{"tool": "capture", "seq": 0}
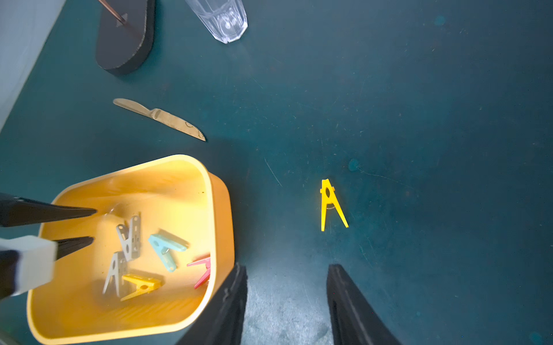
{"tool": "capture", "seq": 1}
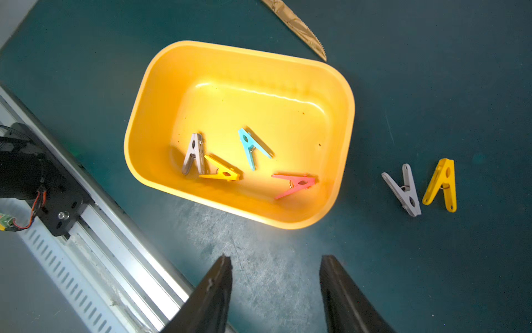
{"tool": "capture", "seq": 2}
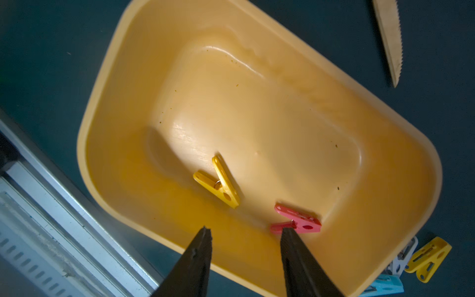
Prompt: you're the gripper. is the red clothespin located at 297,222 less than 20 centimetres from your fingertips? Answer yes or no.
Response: Yes

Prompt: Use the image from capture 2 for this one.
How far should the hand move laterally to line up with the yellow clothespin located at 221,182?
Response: Left by 2.5 centimetres

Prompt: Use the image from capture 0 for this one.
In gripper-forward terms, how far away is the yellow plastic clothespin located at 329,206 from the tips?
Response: 13.2 centimetres

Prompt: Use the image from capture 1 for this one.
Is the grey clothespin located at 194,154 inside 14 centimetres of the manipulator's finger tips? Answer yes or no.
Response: No

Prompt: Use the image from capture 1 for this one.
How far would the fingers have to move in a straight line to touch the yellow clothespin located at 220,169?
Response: 18.0 centimetres

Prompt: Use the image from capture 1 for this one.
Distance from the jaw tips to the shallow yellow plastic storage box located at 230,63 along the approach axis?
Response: 21.4 centimetres

